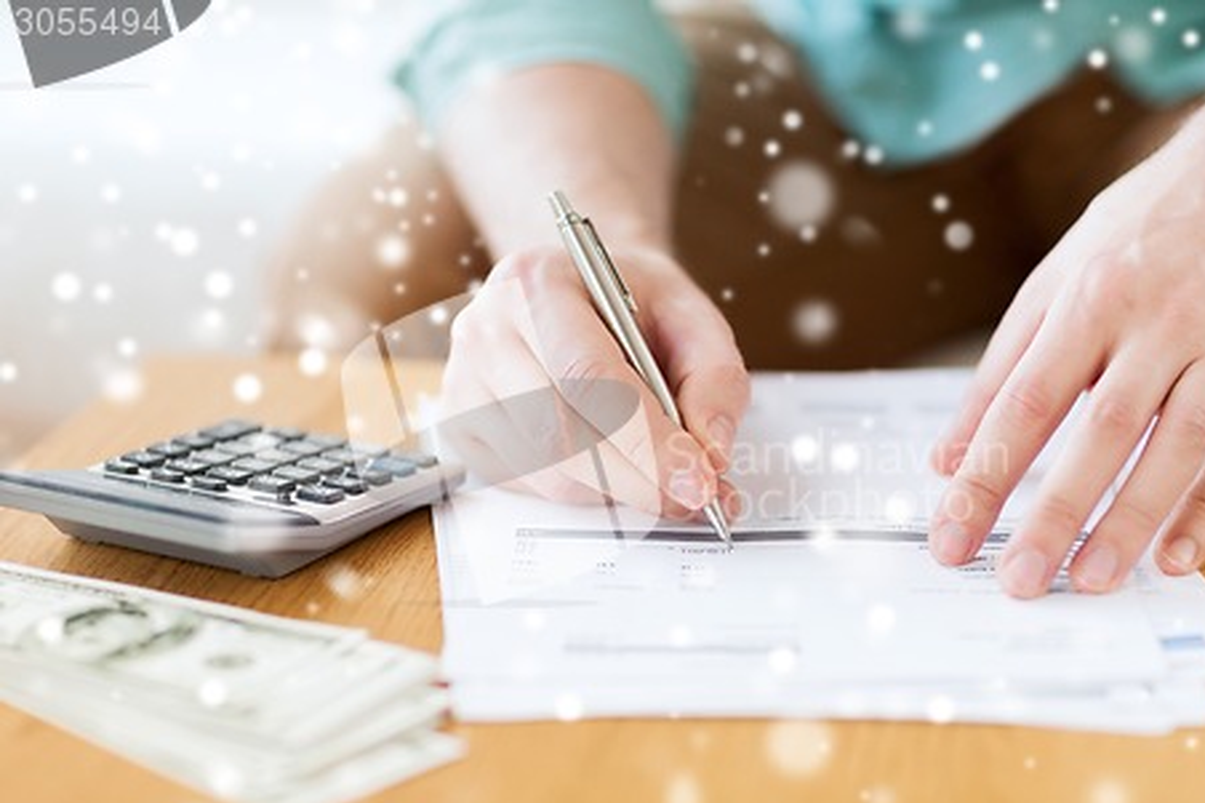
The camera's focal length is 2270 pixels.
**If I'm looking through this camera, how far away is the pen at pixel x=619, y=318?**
71.1 centimeters

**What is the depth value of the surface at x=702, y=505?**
68.8 centimeters

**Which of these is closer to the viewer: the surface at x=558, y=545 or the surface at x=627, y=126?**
The surface at x=558, y=545

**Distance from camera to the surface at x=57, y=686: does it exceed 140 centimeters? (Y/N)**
N

